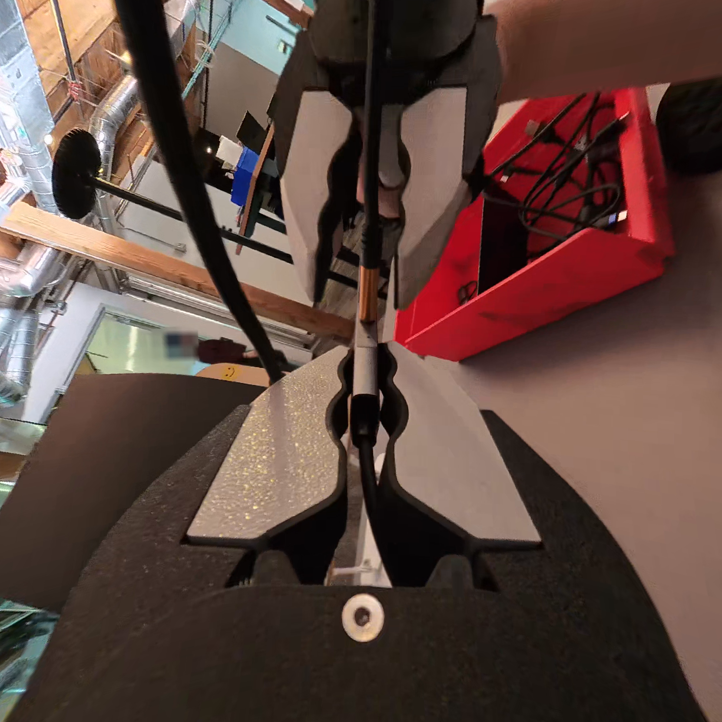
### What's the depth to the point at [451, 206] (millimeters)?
143

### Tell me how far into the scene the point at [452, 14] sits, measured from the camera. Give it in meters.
0.149

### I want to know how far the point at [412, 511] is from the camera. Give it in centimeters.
6.7

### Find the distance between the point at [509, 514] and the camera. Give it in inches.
2.6

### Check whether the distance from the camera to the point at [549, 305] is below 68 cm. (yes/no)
yes

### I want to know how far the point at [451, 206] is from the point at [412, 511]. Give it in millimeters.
122

